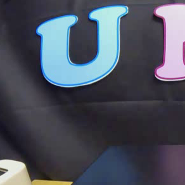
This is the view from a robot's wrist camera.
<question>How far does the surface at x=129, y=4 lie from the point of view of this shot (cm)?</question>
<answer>65.7 centimeters</answer>
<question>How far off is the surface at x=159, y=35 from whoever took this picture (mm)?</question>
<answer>622 millimeters</answer>
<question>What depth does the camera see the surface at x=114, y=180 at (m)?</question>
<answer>0.220 meters</answer>
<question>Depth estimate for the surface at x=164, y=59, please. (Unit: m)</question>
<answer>0.616 meters</answer>
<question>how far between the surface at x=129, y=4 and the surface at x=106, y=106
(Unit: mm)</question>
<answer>410 millimeters</answer>
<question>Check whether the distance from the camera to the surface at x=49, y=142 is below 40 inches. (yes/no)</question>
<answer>yes</answer>
